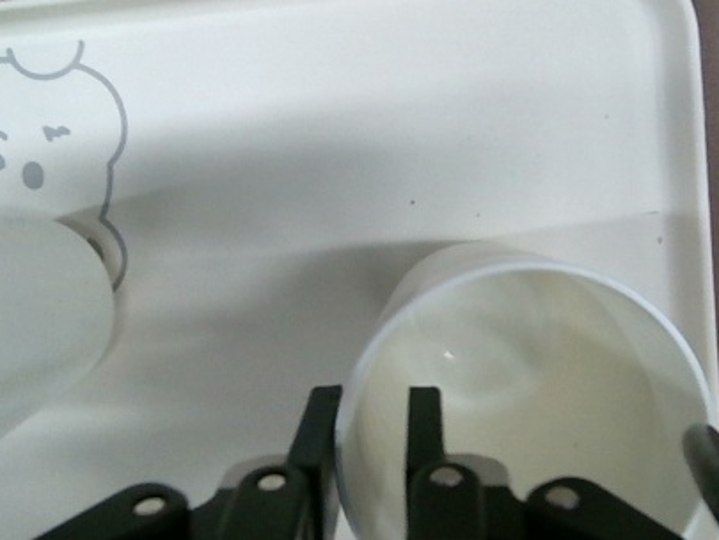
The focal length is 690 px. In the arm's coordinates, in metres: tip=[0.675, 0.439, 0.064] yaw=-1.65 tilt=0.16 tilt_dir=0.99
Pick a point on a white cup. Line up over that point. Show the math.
White cup: pixel (537, 368)
Spot straight below the gripper: (372, 423)
Error right in the picture ~ 0.040 m
Error up in the picture ~ -0.001 m
Picture right, in the arm's axes = (cos(yaw), sin(yaw)) = (cos(-1.65), sin(-1.65)) = (-0.079, -0.997)
Picture up, in the arm's axes = (-sin(yaw), cos(yaw)) = (0.997, -0.079)
Move = error right * picture right + error up * picture up = 0.040 * (-0.079, -0.997) + (-0.001) * (0.997, -0.079) = (-0.004, -0.040) m
Goal = tip + move = (0.675, 0.439) + (-0.004, -0.040) = (0.671, 0.399) m
Length of the move = sqrt((-0.004)**2 + (-0.040)**2) = 0.040 m
Lined up to begin with (within 0.02 m)? 0.040 >= 0.02, so no
